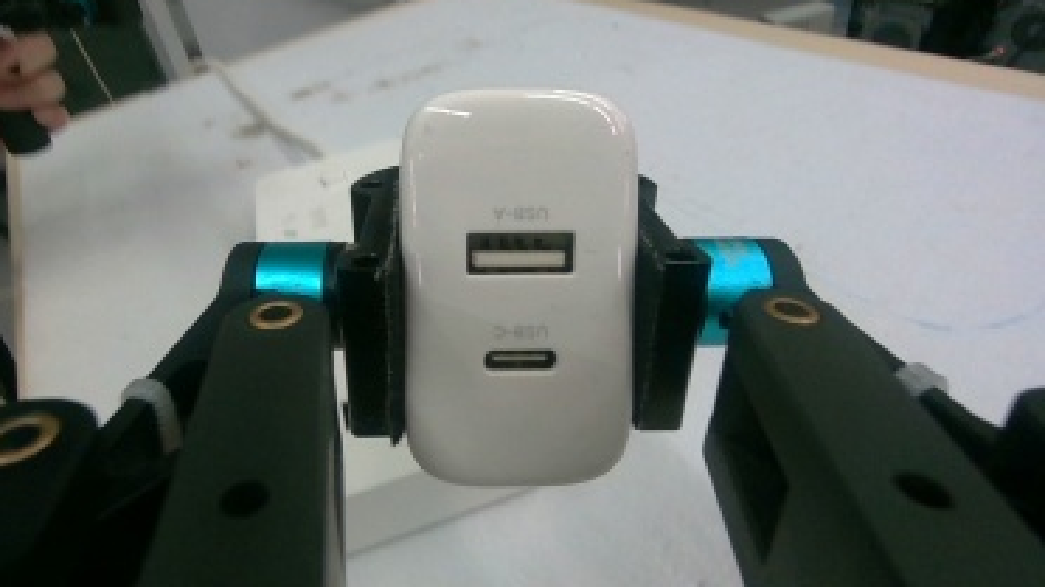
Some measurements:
[request] width of the white plug-in charger less than 0.06 meters? (Y/N)
[reply] Y
[request] Is the white plug-in charger farther from the camera than the power strip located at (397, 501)? Answer farther if so, closer if not.
[reply] closer
[request] The power strip remains still. In the picture, must the white plug-in charger travel down or up to get to it?
[reply] down
